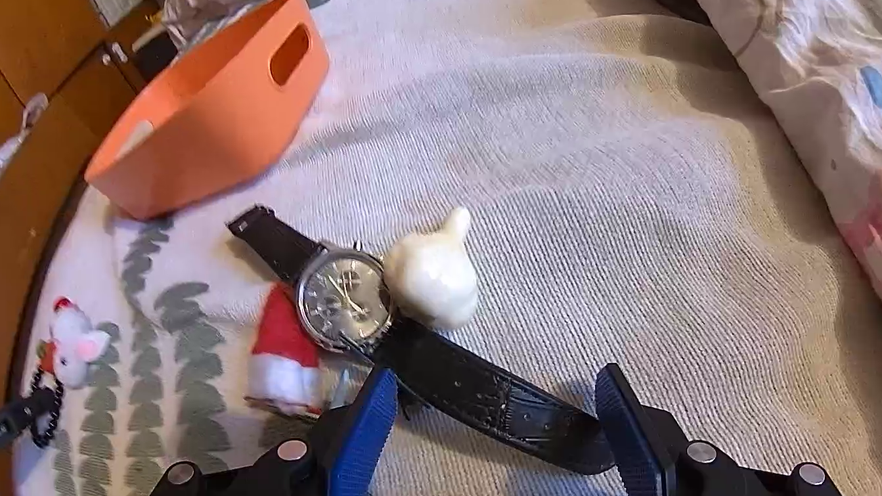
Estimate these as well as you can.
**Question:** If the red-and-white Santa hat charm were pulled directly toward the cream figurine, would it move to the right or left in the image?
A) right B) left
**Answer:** A

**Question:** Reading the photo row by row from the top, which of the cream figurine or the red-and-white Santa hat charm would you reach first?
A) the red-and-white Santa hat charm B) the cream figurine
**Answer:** B

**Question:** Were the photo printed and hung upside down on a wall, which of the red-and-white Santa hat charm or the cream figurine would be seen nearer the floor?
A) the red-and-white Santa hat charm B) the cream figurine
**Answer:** B

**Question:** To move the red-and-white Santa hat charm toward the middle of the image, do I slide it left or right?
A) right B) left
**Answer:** A

